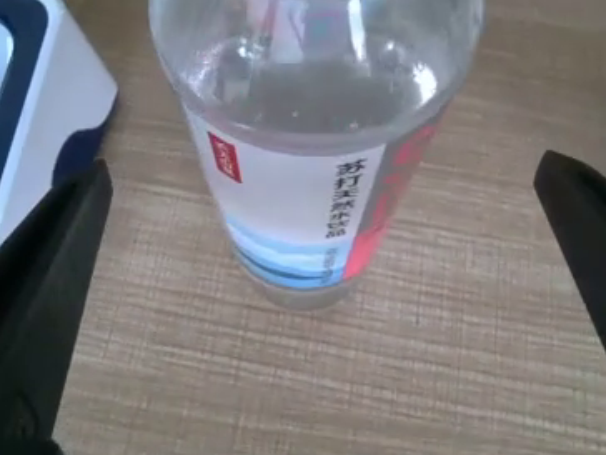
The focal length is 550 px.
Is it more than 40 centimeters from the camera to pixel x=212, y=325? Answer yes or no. No.
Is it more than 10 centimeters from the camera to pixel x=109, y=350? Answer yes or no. Yes.
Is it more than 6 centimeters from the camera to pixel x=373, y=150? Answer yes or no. Yes.
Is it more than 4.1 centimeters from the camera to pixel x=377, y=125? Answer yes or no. Yes.
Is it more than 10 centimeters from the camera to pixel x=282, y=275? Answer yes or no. Yes.
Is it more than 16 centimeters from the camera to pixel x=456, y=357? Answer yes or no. Yes.
